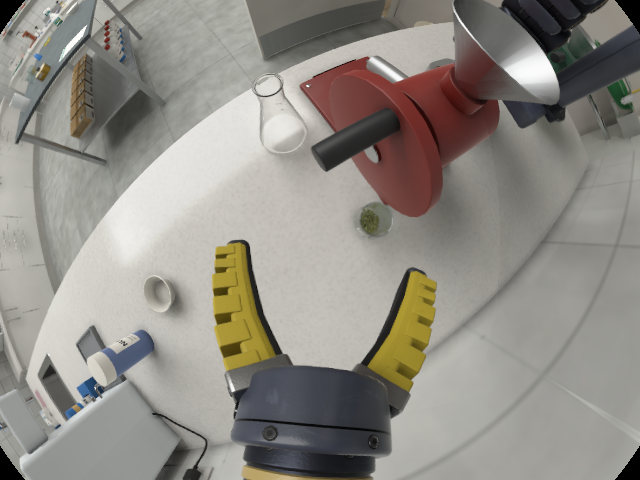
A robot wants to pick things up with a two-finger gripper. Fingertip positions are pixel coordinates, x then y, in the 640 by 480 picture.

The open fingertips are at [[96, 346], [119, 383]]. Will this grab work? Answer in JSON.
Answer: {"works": true}

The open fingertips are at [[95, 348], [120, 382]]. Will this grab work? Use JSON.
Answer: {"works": true}

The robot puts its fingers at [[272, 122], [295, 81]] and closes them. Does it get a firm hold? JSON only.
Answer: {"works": true}

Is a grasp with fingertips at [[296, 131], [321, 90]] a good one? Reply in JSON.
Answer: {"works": false, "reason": "misses"}

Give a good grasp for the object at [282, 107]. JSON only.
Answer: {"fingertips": [[252, 112], [296, 97]]}

